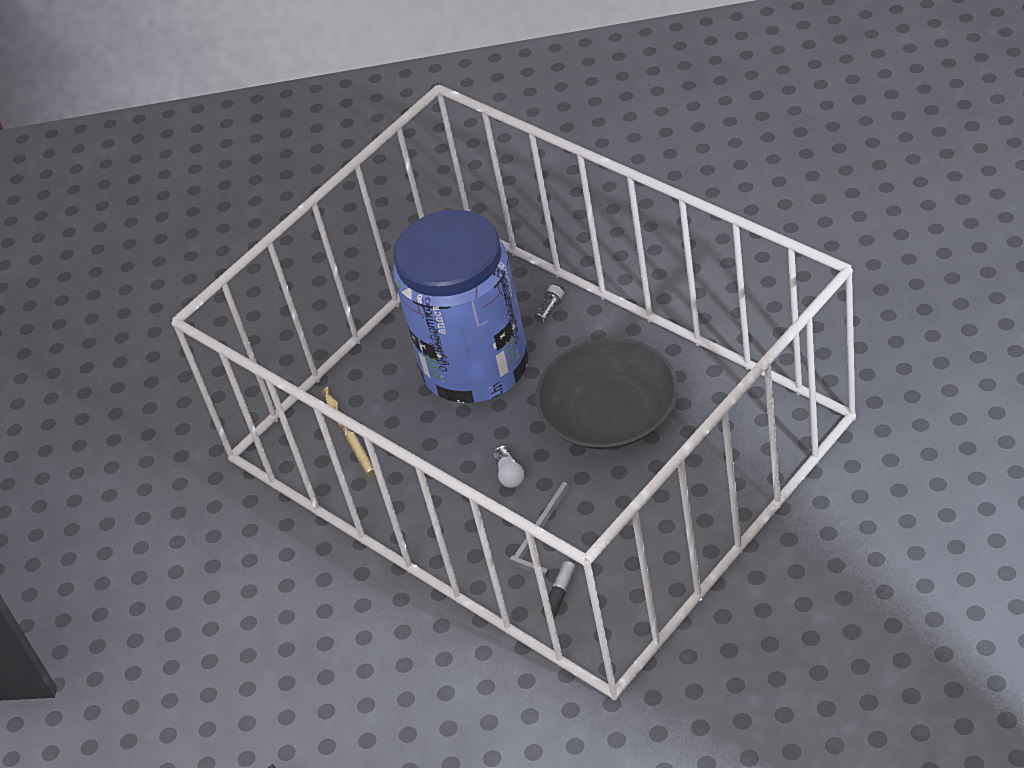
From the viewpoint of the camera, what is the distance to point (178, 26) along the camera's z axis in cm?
312.5

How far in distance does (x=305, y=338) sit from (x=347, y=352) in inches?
2.24

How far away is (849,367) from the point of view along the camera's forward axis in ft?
4.470

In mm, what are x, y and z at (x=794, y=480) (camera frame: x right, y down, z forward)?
(203, 69, 1369)

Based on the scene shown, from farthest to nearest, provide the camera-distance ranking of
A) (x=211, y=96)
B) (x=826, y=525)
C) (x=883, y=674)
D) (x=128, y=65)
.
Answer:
(x=128, y=65)
(x=211, y=96)
(x=826, y=525)
(x=883, y=674)

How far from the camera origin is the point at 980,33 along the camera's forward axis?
1.667 metres

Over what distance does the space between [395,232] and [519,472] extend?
0.305 metres

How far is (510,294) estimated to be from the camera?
1420 mm

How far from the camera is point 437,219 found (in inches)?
55.82

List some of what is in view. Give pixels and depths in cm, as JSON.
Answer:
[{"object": "bolt", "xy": [549, 302], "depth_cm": 151.7}, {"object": "bulb", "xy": [508, 468], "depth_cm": 140.1}]

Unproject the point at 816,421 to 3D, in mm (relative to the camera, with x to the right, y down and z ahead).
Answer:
(216, 27, 1351)

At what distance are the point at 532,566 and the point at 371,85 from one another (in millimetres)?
580

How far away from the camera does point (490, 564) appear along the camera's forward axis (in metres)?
1.266

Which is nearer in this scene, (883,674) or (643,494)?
(643,494)

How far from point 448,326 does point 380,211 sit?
10.36 inches

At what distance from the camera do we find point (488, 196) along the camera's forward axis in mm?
1625

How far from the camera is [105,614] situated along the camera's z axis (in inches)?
54.85

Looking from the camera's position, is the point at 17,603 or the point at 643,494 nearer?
the point at 643,494
